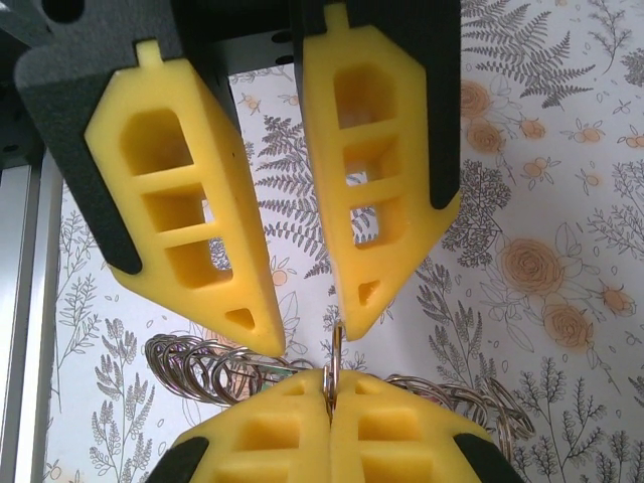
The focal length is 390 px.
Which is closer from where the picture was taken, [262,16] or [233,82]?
[262,16]

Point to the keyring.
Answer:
(335,346)

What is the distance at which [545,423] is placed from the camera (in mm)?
218

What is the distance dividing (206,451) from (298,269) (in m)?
0.200

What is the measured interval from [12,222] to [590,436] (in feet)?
1.300

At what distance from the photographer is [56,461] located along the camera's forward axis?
0.215 meters

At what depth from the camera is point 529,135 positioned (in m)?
0.301

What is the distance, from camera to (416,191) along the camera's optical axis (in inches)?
2.99

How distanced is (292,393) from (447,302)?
7.42 inches

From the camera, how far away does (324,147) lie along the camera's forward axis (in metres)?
0.070

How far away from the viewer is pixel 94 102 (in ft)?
0.207

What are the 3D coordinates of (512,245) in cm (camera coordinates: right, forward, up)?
(12.6, 26.4, -0.3)

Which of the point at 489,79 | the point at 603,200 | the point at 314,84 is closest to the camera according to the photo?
the point at 314,84

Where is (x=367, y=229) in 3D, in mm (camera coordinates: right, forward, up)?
(29, 270, 8)

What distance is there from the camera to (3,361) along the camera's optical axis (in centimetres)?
23.8

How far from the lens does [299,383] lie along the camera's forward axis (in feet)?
0.270

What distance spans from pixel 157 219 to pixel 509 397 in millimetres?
224

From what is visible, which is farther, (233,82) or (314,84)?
(233,82)
